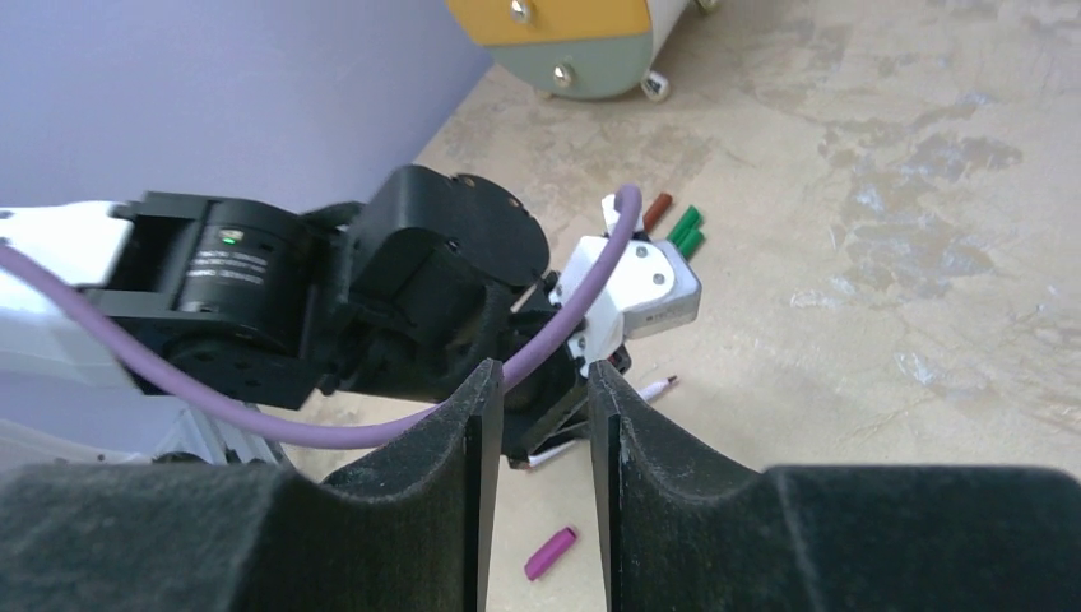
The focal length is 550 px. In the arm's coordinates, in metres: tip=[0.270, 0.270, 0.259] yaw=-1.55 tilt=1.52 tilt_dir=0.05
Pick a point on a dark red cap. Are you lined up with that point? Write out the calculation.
Dark red cap: at (657, 208)
Where the gripper would land if lowered straight down: (749, 549)
Gap right in the picture ≈ -0.015 m
Gap up in the picture ≈ 0.271 m
Picture right, in the arm's axes = (cos(yaw), sin(yaw)) = (cos(-1.55), sin(-1.55)) = (0.021, -1.000)
Picture up, in the arm's axes = (-sin(yaw), cos(yaw)) = (1.000, 0.021)
Move = gap right × picture right + gap up × picture up = -0.015 × (0.021, -1.000) + 0.271 × (1.000, 0.021) = (0.271, 0.021) m
Goal = tip + move = (0.270, 0.270) + (0.271, 0.021) = (0.541, 0.291) m
Distance to move = √(0.271² + 0.021²) = 0.272 m
Lined up (within 0.02 m)? 0.272 ≥ 0.02, so no
